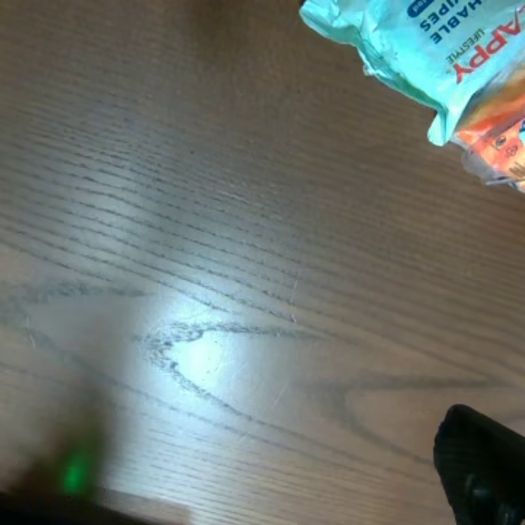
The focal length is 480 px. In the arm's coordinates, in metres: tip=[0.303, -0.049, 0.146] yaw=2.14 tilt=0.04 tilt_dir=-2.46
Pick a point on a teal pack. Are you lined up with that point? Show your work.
Teal pack: at (439, 45)
Spot straight below the gripper: (210, 202)
Offset right in the picture ≈ 0.084 m
Offset up in the picture ≈ 0.073 m
Picture right, in the arm's axes = (cos(yaw), sin(yaw)) = (cos(2.14), sin(2.14)) = (-0.539, 0.842)
Picture up, in the arm's axes = (-sin(yaw), cos(yaw)) = (-0.842, -0.539)
Move = offset right · picture right + offset up · picture up = 0.084 · (-0.539, 0.842) + 0.073 · (-0.842, -0.539) = (-0.107, 0.031) m
Target = tip + move = (0.303, -0.049) + (-0.107, 0.031) = (0.196, -0.018) m
Distance to move = √((-0.107)² + 0.031²) = 0.111 m
Lined up (within 0.02 m)? 0.111 ≥ 0.02, so no
